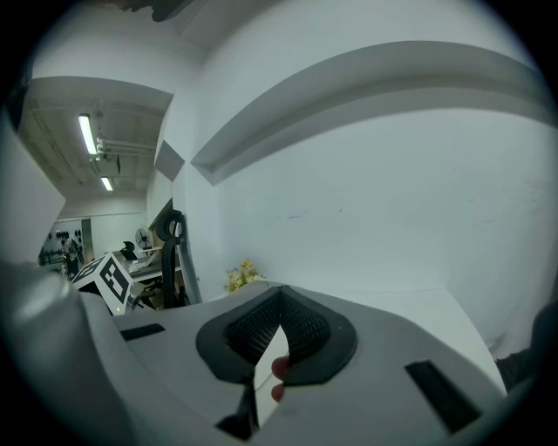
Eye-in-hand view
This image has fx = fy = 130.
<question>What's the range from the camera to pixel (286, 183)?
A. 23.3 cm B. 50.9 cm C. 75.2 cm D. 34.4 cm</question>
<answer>B. 50.9 cm</answer>
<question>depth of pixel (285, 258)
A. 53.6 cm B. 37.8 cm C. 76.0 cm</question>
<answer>A. 53.6 cm</answer>
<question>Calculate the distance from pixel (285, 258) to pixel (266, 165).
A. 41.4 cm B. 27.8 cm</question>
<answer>A. 41.4 cm</answer>
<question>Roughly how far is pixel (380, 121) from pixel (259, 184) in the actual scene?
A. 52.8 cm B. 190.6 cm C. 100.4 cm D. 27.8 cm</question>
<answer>A. 52.8 cm</answer>
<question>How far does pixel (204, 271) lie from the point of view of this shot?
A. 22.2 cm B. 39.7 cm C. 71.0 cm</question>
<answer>C. 71.0 cm</answer>
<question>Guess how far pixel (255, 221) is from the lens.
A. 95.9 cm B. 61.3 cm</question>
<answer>B. 61.3 cm</answer>
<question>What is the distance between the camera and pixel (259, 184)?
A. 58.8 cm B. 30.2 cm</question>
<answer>A. 58.8 cm</answer>
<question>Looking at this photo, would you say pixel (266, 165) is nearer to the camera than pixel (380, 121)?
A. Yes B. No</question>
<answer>B. No</answer>
